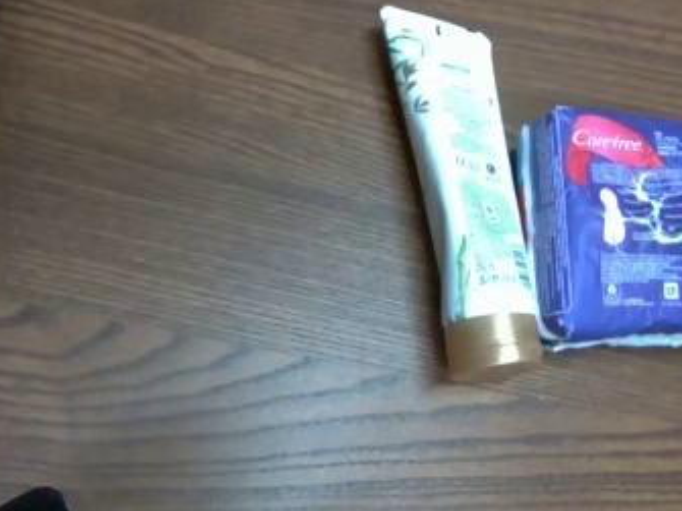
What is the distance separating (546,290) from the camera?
0.33 meters

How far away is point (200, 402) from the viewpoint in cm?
32.4

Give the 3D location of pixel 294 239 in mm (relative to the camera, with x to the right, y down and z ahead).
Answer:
(-24, -8, 355)

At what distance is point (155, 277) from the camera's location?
33.8 cm

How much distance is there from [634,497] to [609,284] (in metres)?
0.13

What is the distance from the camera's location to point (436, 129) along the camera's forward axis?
348mm

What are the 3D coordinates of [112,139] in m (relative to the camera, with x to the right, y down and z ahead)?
(-0.115, -0.059, 0.355)

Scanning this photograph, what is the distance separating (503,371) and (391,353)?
60mm

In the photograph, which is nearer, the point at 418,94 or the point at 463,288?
the point at 463,288

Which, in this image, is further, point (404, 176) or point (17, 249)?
point (404, 176)

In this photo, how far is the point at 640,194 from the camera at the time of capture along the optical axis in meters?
0.34

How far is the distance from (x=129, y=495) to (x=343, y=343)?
0.403ft

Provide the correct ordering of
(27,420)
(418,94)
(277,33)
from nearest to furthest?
(27,420)
(418,94)
(277,33)

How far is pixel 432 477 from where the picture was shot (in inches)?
13.04

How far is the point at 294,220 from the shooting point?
35.8 cm

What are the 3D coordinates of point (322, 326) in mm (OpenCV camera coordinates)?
(-9, 37, 344)

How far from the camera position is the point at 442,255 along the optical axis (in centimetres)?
33.3

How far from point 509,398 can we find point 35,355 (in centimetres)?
23.7

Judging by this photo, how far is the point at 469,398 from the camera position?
346mm

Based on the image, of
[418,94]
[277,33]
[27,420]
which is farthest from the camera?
[277,33]

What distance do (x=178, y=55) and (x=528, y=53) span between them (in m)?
0.21

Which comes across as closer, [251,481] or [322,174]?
[251,481]

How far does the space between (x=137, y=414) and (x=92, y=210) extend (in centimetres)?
10.3
